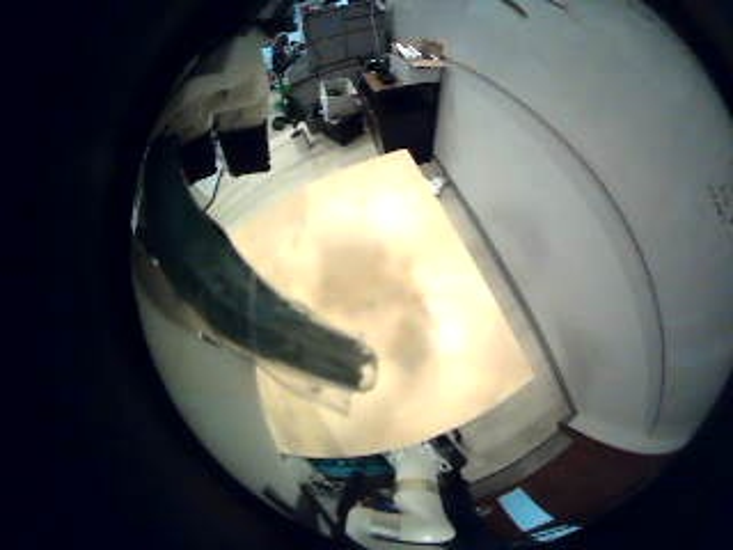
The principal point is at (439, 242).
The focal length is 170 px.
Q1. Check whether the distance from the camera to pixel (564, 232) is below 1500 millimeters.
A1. yes

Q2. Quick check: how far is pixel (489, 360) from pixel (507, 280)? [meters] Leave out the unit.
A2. 0.844

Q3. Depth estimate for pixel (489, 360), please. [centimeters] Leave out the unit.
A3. 33.1

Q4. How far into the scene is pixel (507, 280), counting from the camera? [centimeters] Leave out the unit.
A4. 110.0

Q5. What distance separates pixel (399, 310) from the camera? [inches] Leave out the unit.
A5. 13.9

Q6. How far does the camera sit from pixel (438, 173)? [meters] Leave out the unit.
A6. 1.394

